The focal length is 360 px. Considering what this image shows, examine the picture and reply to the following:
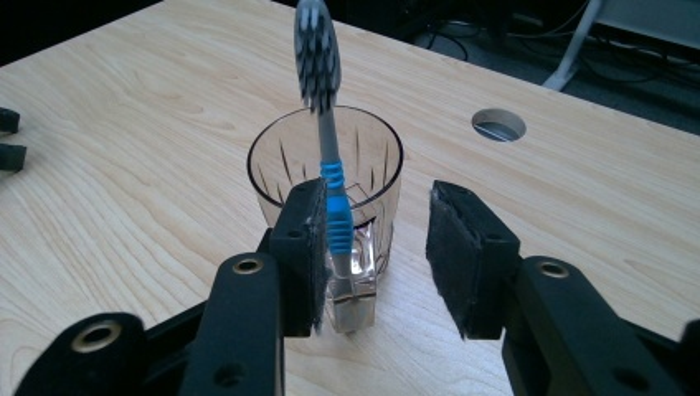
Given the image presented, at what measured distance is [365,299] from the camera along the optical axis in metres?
0.157

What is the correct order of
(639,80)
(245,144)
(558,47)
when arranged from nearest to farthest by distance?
(245,144) < (639,80) < (558,47)

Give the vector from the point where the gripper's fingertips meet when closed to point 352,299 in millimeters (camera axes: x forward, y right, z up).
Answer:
(43, -7, -37)

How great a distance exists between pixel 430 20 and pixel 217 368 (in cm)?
196.8

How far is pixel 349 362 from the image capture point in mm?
210

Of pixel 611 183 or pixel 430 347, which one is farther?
pixel 611 183

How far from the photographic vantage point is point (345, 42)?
0.457 meters

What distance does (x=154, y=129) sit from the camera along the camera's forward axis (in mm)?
359

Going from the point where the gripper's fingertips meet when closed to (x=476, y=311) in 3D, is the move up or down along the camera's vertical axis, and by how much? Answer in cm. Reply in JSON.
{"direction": "down", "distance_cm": 1.8}

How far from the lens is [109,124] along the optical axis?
1.205 feet

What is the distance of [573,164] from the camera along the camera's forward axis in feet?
1.000

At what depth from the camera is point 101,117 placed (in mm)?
376

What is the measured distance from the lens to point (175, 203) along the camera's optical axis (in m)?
0.295

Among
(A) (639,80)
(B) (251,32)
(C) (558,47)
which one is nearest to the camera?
(B) (251,32)

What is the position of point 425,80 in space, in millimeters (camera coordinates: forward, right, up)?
(394, 83, 130)

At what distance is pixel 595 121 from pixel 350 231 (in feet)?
1.043

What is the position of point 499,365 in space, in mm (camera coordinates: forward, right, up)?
(205, 86, -96)

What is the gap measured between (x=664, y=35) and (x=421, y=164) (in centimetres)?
146.8

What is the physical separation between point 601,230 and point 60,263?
0.399m

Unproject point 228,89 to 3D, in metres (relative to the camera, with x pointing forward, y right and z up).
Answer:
(0.399, -0.134, 0.120)

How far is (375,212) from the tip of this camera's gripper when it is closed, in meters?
0.055

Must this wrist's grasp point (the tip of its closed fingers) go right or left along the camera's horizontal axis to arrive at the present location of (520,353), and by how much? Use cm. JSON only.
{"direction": "right", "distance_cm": 2.4}

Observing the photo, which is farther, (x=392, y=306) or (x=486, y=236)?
(x=392, y=306)

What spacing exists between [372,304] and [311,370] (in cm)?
7.4

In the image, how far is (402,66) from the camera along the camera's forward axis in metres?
0.414

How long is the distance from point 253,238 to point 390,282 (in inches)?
4.20
